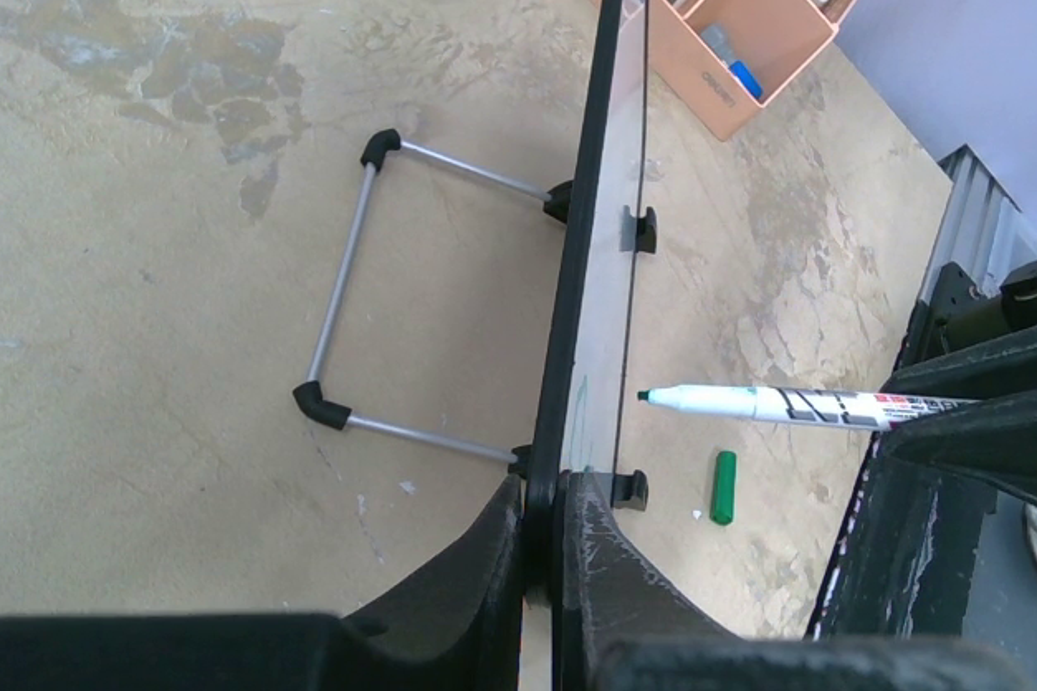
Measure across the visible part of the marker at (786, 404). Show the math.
Real span ≈ 7.7 cm
Edges: (639, 393), (926, 415)
Span in the image = √((926 − 639)² + (415 − 393)²) = 288 px
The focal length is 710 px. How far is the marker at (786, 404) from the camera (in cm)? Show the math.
Distance from the camera = focal length × real span / span in the image = 710 × 7.7 / 288 = 19.0 cm
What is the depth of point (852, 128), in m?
0.652
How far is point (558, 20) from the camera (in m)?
0.479
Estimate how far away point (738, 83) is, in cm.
49.2
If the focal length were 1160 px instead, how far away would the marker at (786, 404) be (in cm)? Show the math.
Distance from the camera = focal length × real span / span in the image = 1160 × 7.7 / 288 = 31.0 cm
